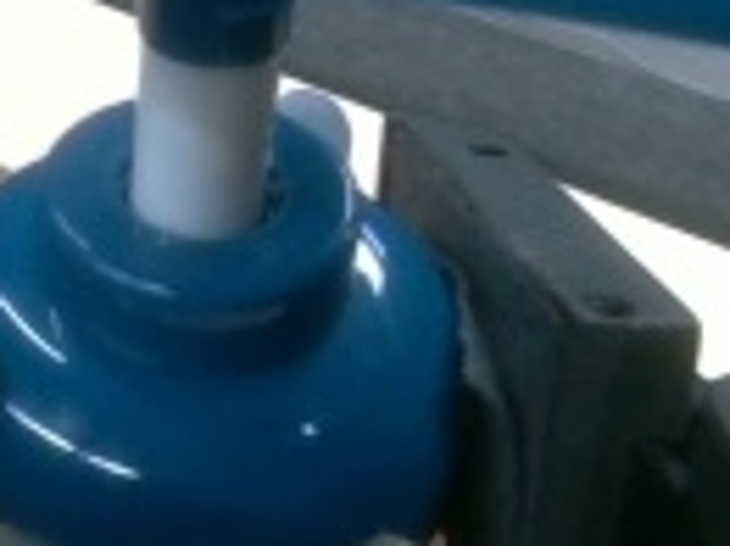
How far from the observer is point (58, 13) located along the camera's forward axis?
1.719 ft

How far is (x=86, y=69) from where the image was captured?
497 millimetres

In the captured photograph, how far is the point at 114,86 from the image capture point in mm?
491

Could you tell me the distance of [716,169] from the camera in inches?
63.26

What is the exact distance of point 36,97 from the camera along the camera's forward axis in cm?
47.8
